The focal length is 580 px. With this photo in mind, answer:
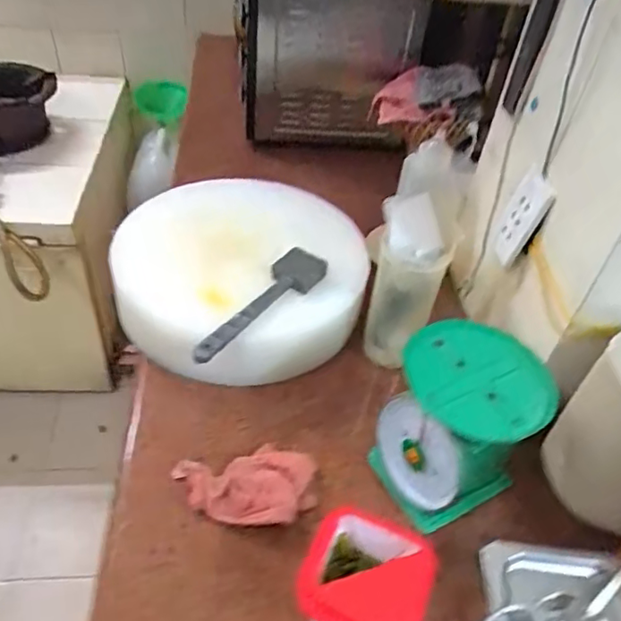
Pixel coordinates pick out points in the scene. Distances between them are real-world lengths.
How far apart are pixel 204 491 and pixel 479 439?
324mm

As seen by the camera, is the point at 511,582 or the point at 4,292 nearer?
the point at 511,582

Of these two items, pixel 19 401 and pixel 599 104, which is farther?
pixel 19 401

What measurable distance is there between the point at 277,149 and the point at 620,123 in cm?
79.6

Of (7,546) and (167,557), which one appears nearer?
(167,557)

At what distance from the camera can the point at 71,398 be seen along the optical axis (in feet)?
5.54

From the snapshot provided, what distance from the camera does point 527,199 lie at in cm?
74.4

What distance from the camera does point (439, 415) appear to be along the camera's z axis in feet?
1.99

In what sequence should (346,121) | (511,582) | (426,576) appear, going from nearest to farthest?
1. (426,576)
2. (511,582)
3. (346,121)

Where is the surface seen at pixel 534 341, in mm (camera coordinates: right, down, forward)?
(284, 39, 730)

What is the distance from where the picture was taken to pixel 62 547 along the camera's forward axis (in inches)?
56.72

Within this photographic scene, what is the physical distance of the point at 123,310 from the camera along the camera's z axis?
98.8cm

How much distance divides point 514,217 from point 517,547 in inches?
16.00

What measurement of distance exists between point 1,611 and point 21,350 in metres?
0.63

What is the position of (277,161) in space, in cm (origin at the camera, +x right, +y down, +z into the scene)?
(-7.2, -33.0, 127.6)

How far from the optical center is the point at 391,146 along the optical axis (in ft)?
4.33

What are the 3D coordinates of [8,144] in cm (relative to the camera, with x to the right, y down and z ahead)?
(-89.3, -49.1, 170.5)

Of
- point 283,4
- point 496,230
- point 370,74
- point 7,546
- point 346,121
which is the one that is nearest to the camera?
point 496,230

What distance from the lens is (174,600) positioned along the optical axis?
60.9cm

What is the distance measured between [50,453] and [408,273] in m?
1.28

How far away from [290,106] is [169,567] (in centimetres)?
90.4

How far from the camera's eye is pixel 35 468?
157.4cm

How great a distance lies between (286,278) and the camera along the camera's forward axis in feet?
2.71
